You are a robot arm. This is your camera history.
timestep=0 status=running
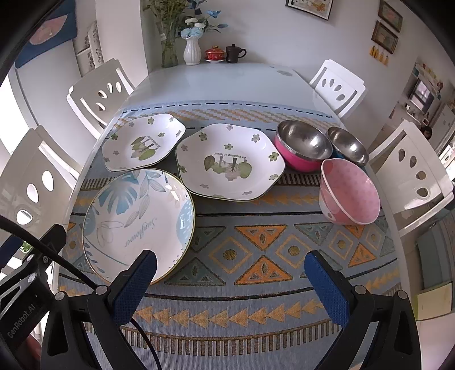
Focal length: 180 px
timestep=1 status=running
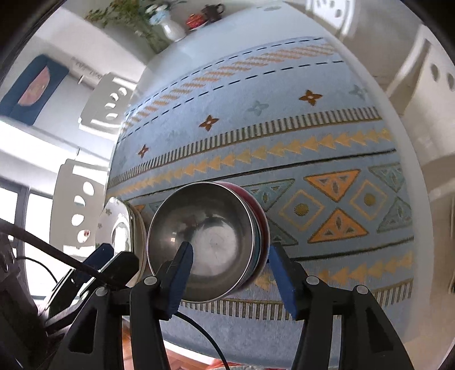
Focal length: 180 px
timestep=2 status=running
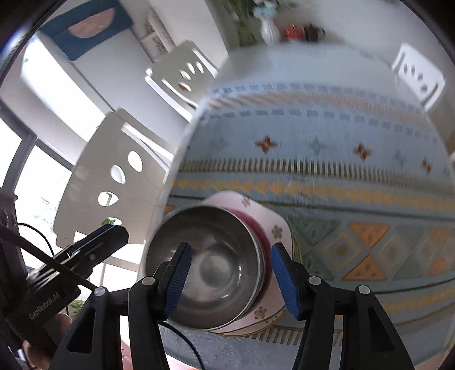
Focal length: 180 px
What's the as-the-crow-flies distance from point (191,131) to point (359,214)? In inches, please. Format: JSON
{"value_in": 15.2}
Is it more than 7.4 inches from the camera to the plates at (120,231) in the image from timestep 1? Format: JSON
{"value": true}
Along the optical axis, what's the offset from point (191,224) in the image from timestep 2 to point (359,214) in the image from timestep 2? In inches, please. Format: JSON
{"value_in": 1.8}
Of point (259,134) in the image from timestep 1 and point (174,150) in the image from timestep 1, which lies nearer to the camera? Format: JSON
{"value": "point (259,134) in the image from timestep 1"}
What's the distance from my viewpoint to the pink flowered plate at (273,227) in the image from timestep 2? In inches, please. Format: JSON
{"value_in": 8.0}
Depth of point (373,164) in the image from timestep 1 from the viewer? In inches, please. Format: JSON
{"value_in": 6.7}
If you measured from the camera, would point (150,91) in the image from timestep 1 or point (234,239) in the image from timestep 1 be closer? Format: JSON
{"value": "point (234,239) in the image from timestep 1"}
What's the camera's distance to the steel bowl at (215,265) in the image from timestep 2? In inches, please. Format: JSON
{"value_in": 6.5}
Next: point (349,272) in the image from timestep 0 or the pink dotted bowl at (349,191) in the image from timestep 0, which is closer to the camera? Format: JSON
{"value": "point (349,272) in the image from timestep 0"}
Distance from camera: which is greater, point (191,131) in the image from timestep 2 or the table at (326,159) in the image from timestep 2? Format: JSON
{"value": "point (191,131) in the image from timestep 2"}
